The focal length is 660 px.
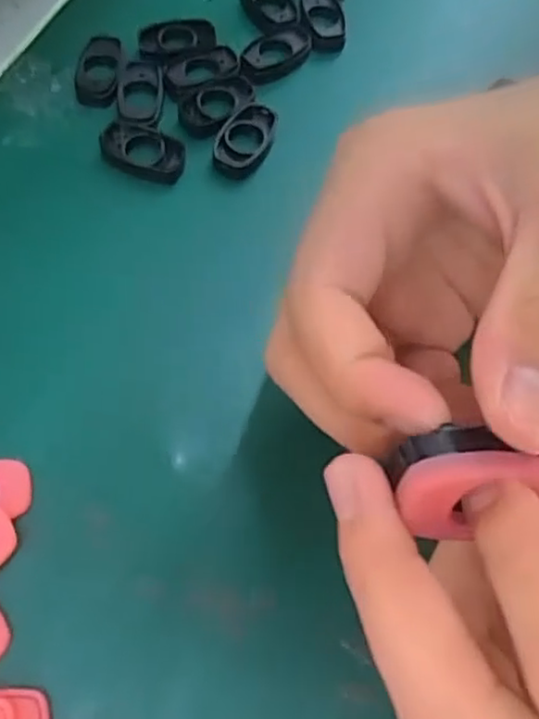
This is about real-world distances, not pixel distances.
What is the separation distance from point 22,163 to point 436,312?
0.161 meters

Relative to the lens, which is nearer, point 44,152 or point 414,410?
point 414,410

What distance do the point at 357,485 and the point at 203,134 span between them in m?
0.164

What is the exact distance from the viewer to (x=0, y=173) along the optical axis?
23.4 centimetres

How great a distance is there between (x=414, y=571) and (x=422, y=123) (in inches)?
3.52

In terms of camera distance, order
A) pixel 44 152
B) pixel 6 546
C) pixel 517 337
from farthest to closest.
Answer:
pixel 44 152 → pixel 6 546 → pixel 517 337

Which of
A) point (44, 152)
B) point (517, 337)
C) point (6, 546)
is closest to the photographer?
point (517, 337)

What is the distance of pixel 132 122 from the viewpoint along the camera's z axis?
9.23 inches

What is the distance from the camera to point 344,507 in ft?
0.404

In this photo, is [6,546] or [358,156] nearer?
[358,156]

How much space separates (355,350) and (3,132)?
180mm

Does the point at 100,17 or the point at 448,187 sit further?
the point at 100,17

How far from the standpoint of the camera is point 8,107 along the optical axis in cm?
24.2

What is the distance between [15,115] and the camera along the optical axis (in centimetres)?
24.0

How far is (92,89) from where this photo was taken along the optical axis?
240 mm

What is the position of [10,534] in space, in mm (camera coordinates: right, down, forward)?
(-70, 47, 180)

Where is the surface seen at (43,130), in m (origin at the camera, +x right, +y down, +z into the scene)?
(-0.086, -0.087, 0.240)

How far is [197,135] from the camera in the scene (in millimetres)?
241

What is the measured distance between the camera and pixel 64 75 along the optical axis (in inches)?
9.72

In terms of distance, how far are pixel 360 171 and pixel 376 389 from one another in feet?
0.147

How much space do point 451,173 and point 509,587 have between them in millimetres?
80

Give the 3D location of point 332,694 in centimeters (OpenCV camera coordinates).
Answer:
(1.9, 9.9, 20.9)

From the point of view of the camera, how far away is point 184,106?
243mm
